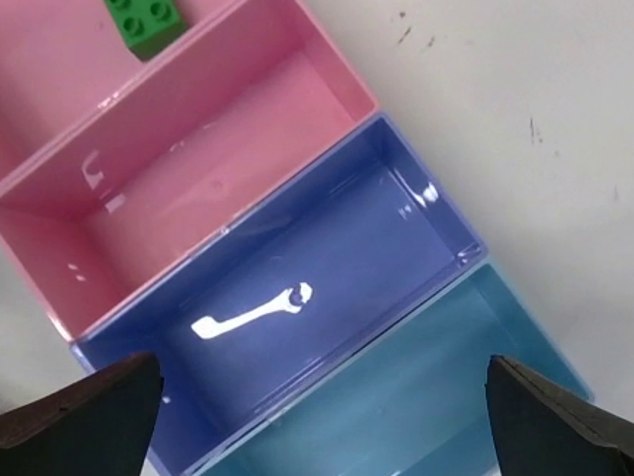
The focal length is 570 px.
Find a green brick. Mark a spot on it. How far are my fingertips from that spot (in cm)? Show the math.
Where the fingertips would meet: at (320, 369), depth: about 14.9 cm
Green brick: at (141, 5), depth: about 29.1 cm
Ahead = object depth - fingertip depth = 29.1 - 14.9 = 14.2 cm
Right of the fingertips: about -9.8 cm
Down from the fingertips: about -16.8 cm
Total distance = sqrt(ahead^2 + right^2 + down^2) = sqrt(14.2^2 + (-9.8)^2 + (-16.8)^2) = 24.1 cm
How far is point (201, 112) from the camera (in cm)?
29.7
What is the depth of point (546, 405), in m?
0.106
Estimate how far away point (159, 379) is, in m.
0.152
